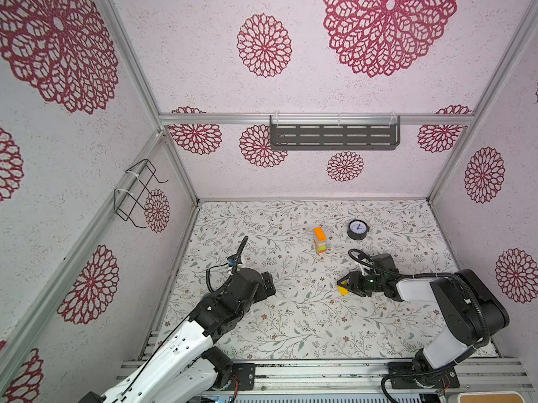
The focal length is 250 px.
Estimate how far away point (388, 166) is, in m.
1.152
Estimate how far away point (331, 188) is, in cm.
125.0
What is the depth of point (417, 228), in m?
1.131
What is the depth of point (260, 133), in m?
1.015
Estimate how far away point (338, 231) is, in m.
1.119
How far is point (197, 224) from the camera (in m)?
1.154
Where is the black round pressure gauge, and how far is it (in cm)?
(358, 229), 109.3 cm
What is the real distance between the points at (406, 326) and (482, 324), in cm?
45.4
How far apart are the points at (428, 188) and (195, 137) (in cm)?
110.3
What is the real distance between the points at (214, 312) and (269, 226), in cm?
62.4
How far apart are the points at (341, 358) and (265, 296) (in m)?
0.334
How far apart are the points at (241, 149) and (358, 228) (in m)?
0.612
